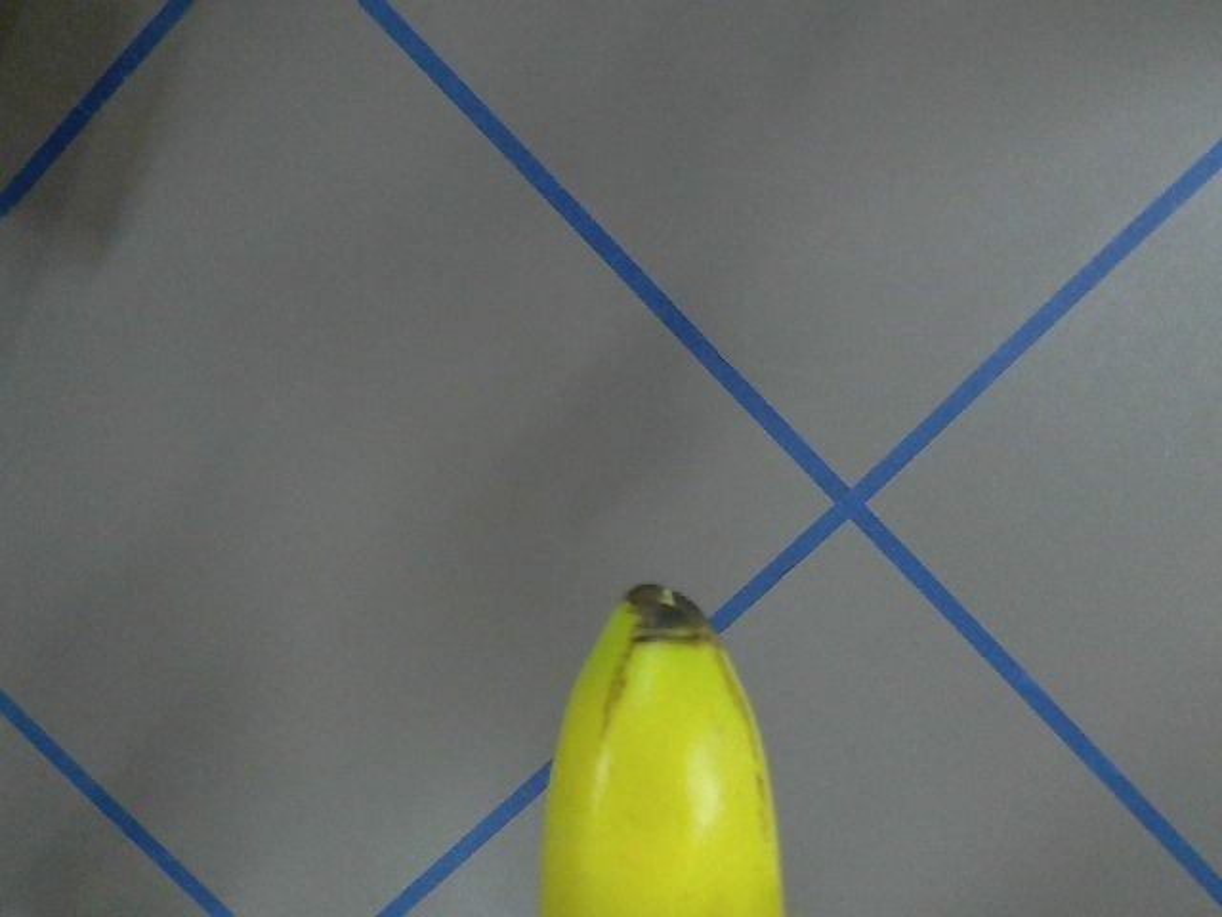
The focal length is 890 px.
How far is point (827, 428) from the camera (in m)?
0.43
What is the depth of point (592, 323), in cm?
43.3
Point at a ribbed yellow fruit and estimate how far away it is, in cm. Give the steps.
Position in the image: (659, 830)
Edge pixels: (558, 750), (762, 750)
Size in pixels = 762 − 558 = 204 px
True size ≈ 3.3 cm
Distance = focal length × true size ÷ size in pixels = 890 × 3.3 ÷ 204 = 14.4 cm
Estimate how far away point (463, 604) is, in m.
0.45
